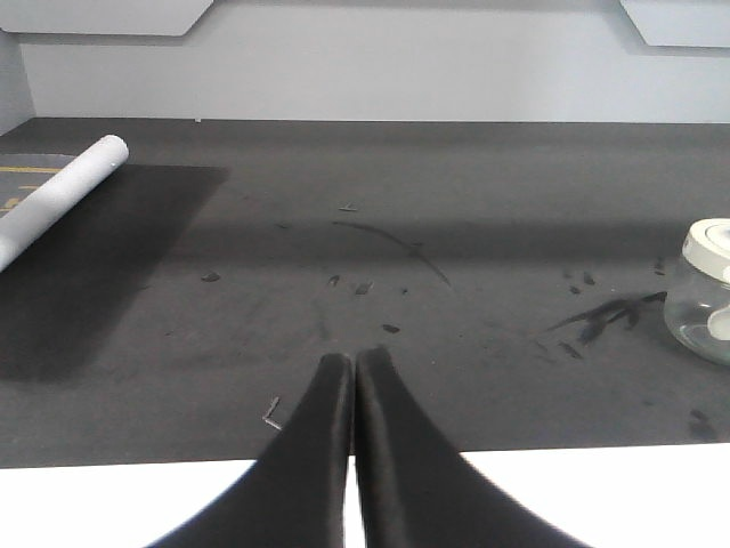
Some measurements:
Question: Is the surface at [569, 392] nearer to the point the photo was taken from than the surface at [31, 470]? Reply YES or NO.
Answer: NO

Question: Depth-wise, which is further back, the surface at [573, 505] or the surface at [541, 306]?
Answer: surface at [541, 306]

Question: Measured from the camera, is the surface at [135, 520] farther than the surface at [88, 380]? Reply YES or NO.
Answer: NO

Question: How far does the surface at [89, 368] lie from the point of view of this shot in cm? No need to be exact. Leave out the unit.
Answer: 37

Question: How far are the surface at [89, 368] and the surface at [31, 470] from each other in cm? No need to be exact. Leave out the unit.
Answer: 10

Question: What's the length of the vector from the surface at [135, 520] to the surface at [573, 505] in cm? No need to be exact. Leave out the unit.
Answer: 20

